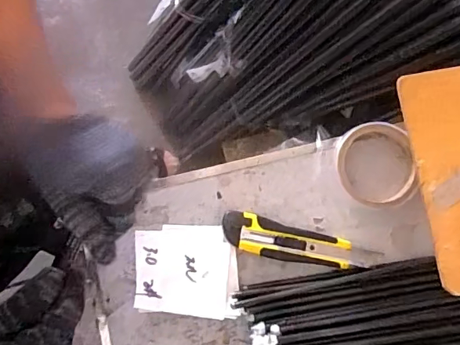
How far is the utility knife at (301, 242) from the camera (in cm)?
48.3
